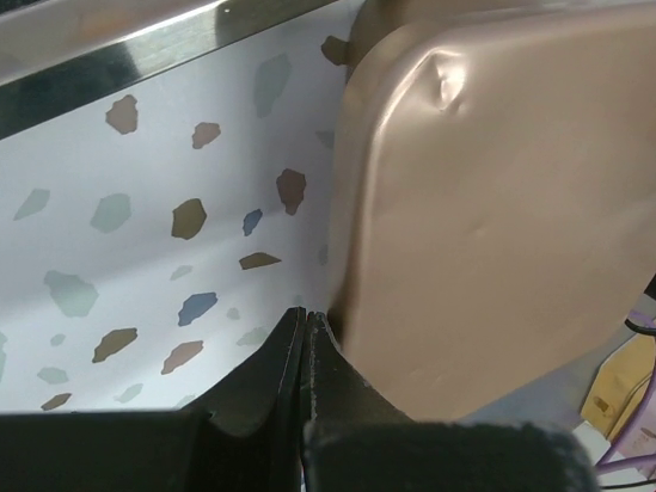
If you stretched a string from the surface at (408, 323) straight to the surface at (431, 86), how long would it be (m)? 0.078 m
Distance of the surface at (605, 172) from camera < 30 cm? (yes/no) yes
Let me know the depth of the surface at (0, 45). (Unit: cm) 10.2 cm
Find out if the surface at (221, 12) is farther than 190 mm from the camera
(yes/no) no
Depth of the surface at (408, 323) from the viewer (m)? 0.150 m
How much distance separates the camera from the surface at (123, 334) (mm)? 173 mm
